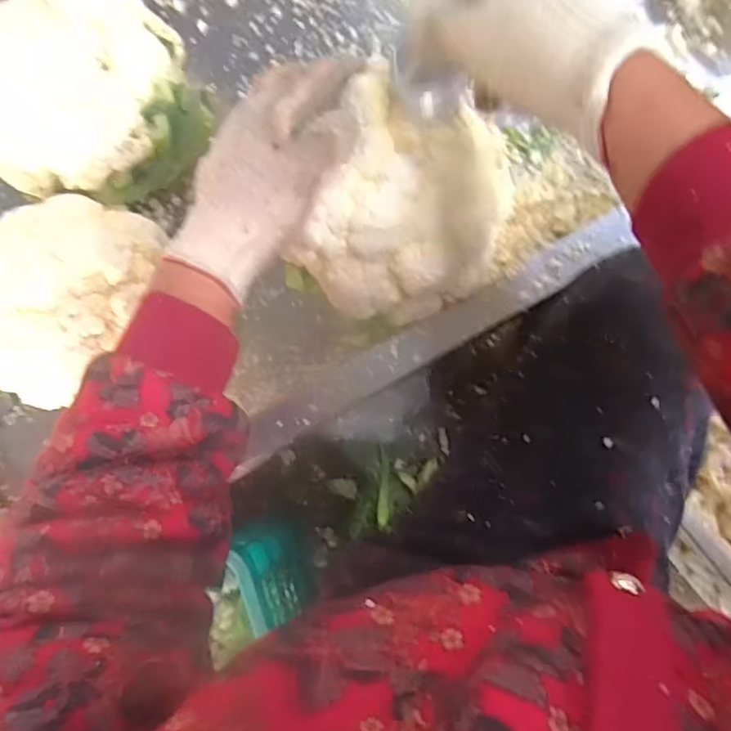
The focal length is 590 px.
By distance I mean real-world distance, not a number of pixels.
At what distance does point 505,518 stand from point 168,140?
0.400 meters

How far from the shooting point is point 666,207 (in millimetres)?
261

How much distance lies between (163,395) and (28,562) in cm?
10.2

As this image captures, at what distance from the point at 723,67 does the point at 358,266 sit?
0.382 m

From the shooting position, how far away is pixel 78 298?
42.5cm

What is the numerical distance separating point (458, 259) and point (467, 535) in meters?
0.189

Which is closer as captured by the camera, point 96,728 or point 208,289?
point 96,728

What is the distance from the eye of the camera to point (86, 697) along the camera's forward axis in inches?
8.85

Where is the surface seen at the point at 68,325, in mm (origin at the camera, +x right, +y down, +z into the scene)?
(-214, -29, 423)

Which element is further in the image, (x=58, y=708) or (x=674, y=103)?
(x=674, y=103)

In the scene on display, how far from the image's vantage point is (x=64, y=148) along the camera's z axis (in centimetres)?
46.7

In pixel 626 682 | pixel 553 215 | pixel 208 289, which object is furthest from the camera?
pixel 553 215

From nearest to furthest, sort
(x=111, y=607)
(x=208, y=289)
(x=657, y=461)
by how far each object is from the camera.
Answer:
(x=111, y=607) → (x=208, y=289) → (x=657, y=461)

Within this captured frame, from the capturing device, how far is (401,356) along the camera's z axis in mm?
456

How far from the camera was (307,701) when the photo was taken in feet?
0.703

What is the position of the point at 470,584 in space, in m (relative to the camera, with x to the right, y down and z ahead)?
(0.049, 0.101, 0.272)

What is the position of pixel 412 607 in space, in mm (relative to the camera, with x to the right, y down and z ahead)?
(21, 107, 261)

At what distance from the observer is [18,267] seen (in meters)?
0.427

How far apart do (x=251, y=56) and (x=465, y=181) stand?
1.054 feet

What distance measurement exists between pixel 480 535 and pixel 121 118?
41.3 centimetres

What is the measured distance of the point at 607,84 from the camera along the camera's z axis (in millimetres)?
262

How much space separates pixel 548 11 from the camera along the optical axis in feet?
0.898

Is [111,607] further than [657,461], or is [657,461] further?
[657,461]
